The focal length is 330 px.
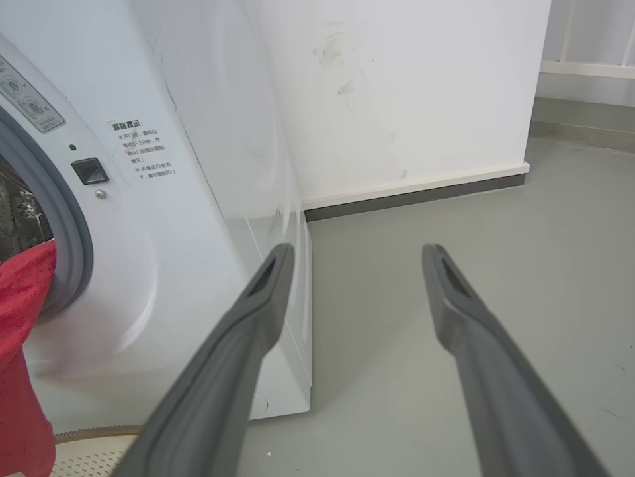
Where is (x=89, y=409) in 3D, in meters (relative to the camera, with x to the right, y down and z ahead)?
(-0.341, 0.257, 0.517)

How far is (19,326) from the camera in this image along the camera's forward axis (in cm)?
33.1

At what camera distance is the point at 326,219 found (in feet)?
3.399

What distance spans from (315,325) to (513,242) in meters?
0.539

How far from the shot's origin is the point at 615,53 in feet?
3.396

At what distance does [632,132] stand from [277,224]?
48.81 inches

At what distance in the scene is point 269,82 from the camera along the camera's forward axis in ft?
2.245

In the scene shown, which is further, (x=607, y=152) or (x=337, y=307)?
(x=607, y=152)

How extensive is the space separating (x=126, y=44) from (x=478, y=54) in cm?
79.6

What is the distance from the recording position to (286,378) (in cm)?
48.9

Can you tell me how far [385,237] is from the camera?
906mm

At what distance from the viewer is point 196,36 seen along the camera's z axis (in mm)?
315

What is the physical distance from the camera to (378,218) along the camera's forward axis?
3.226 feet

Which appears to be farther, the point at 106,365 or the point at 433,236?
the point at 433,236

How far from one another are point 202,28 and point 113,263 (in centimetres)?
26.0

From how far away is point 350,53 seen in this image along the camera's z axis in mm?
758

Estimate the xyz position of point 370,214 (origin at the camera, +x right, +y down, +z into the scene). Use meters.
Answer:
(0.164, -0.074, 1.004)

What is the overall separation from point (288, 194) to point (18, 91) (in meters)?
0.464

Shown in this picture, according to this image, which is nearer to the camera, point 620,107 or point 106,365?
point 106,365

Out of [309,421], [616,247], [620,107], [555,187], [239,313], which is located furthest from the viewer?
[620,107]

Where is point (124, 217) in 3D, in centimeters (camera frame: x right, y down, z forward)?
(-18.4, -2.0, 33.2)

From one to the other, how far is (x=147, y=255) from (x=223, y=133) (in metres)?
0.150

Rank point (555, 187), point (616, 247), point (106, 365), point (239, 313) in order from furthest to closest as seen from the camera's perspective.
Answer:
point (555, 187) → point (616, 247) → point (106, 365) → point (239, 313)
